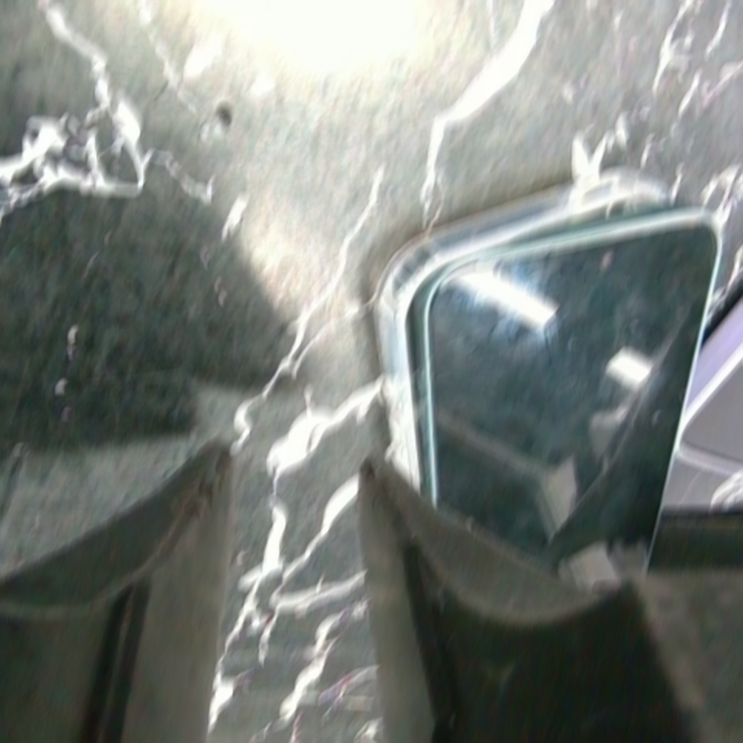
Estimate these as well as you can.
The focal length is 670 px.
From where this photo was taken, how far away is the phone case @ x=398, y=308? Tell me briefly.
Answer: Its depth is about 14.8 centimeters.
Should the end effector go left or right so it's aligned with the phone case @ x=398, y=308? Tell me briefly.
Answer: Right, I think.
